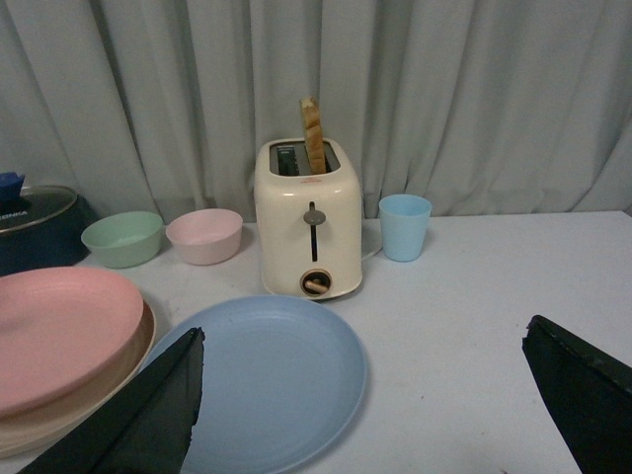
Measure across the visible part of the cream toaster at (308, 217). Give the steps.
Physical size ~ 12.4 cm
Endpoints: (256, 221), (360, 215)
Apparent size = sqrt((360 - 256)**2 + (221 - 215)**2) = 104 px
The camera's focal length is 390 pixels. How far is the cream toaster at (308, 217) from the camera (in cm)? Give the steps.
Depth = focal length * physical size / apparent size = 390 * 12.4 / 104 = 46.5 cm
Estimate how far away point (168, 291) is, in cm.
54.9
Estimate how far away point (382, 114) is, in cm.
60.5
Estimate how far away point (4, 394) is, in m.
0.400
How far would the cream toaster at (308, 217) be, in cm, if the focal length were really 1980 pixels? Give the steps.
Depth = focal length * physical size / apparent size = 1980 * 12.4 / 104 = 236.1 cm
